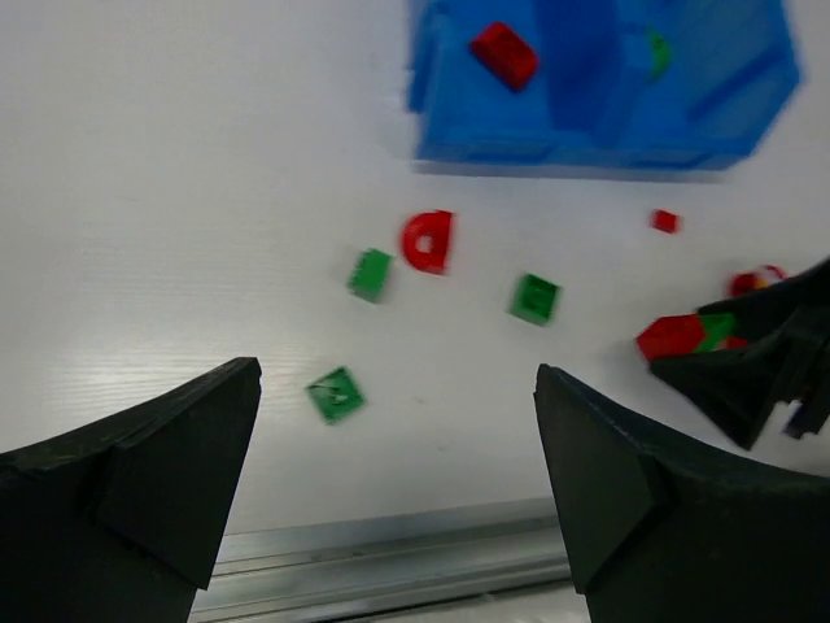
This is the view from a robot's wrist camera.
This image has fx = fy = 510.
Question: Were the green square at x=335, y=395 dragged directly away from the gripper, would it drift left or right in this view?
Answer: left

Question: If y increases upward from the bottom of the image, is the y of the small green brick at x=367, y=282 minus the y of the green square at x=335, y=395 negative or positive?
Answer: positive

